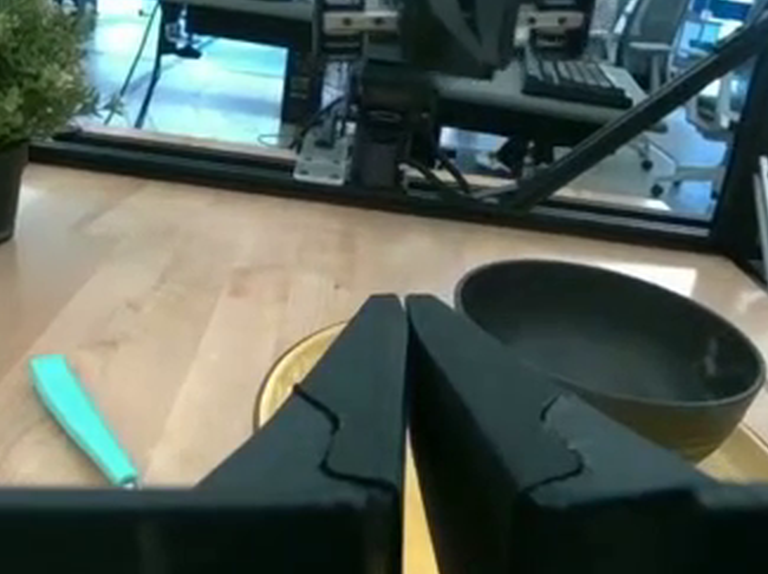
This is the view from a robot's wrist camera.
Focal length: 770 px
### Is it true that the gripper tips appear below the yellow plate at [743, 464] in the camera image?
no

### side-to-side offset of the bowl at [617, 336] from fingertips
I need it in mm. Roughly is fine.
right by 145 millimeters

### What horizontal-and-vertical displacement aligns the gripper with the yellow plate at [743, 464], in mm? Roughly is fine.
right by 200 millimeters; down by 207 millimeters

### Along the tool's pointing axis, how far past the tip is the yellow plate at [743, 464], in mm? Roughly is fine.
approximately 228 millimeters

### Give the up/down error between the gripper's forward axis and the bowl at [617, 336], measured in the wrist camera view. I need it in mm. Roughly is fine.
down by 161 millimeters

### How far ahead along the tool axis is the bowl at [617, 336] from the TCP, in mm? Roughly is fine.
approximately 278 millimeters

